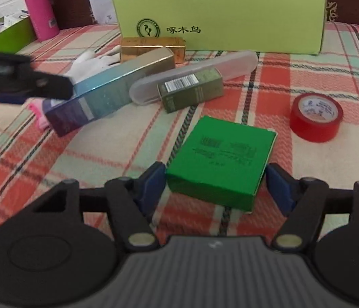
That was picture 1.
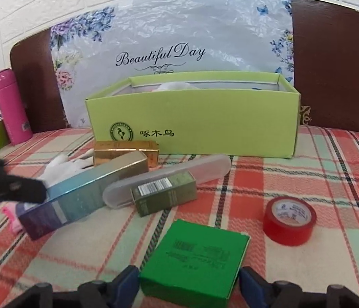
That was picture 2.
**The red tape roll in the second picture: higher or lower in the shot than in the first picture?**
lower

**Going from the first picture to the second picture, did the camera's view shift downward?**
no

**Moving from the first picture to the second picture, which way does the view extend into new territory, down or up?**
up

